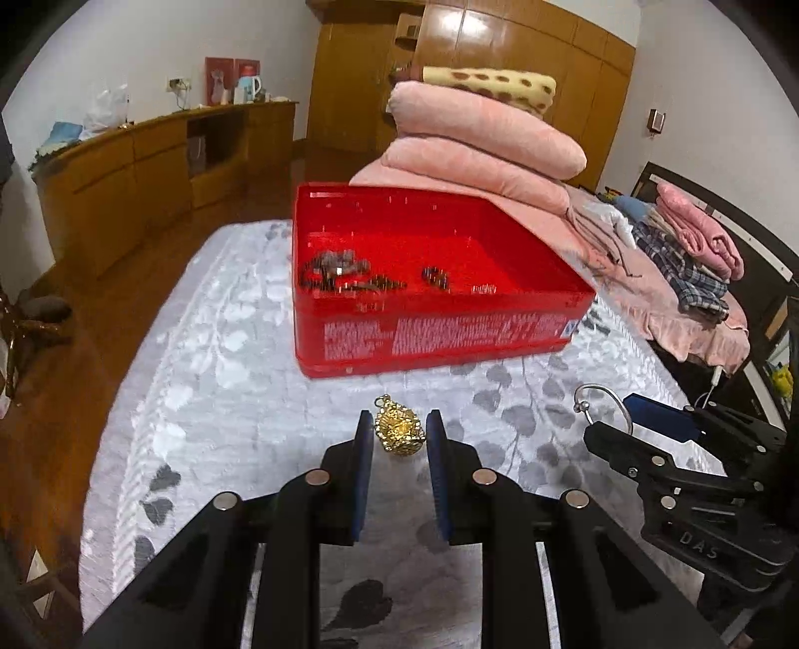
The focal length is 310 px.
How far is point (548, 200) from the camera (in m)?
0.84
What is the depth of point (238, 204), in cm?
155.6
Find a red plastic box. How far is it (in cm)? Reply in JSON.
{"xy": [406, 230], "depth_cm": 38.4}
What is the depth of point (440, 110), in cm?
70.7
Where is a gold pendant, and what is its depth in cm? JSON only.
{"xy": [398, 427], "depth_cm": 13.0}
